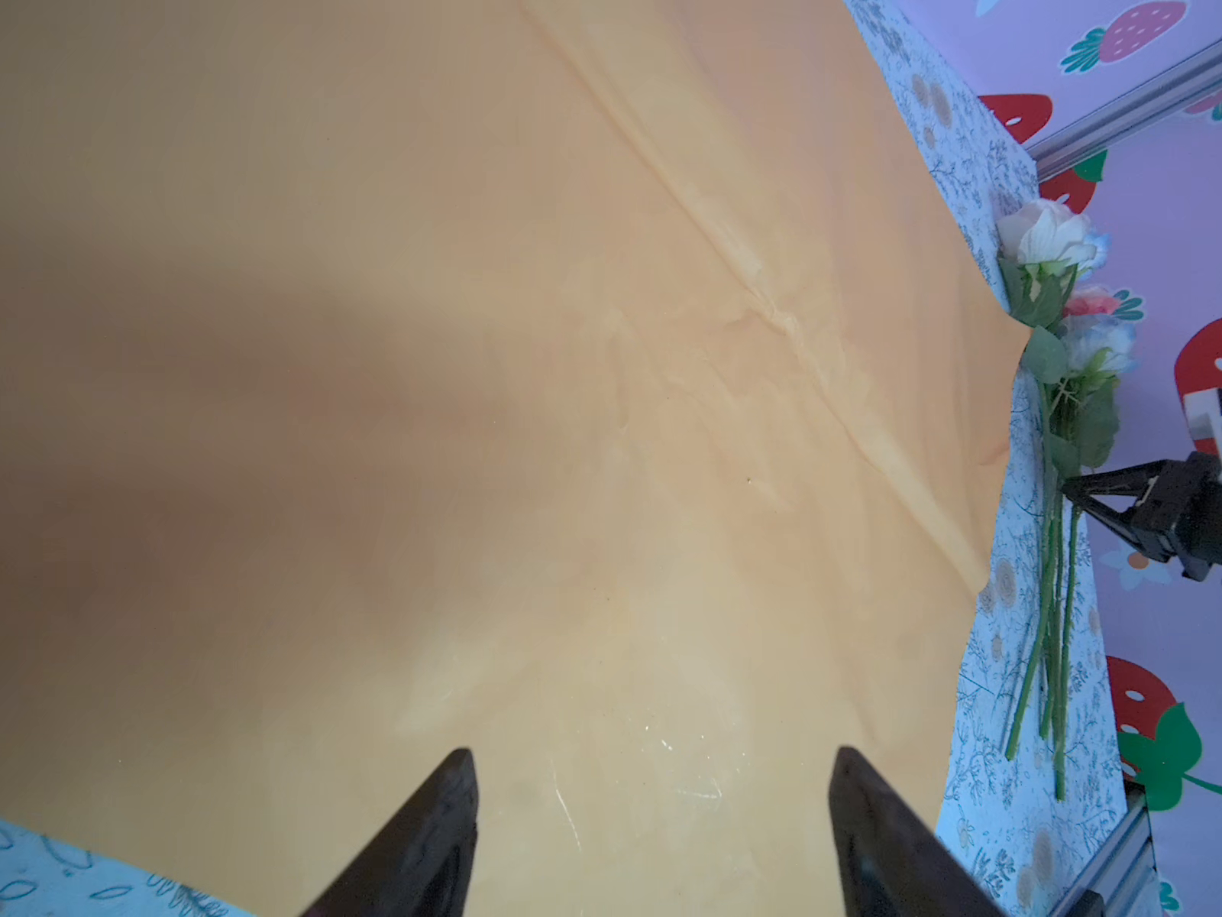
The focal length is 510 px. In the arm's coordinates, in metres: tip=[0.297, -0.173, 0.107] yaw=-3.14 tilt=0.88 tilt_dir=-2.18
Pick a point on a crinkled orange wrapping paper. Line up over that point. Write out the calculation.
Crinkled orange wrapping paper: pixel (482, 338)
Where the gripper would land: (482, 698)
Gap right in the image: about -0.011 m
Gap up in the image: about 0.117 m
Image right, in the arm's axes = (cos(yaw), sin(yaw)) = (cos(-3.14), sin(-3.14)) = (-1.000, -0.002)
Image up, in the arm's axes = (-sin(yaw), cos(yaw)) = (0.002, -1.000)
Move = gap right * image right + gap up * image up = -0.011 * (-1.000, -0.002) + 0.117 * (0.002, -1.000) = (0.011, -0.117) m
Goal = tip + move = (0.297, -0.173) + (0.011, -0.117) = (0.308, -0.290) m
Length of the move = sqrt(0.011^2 + (-0.117)^2) = 0.118 m
Lined up to begin with (within 0.02 m)? 0.118 >= 0.02, so no
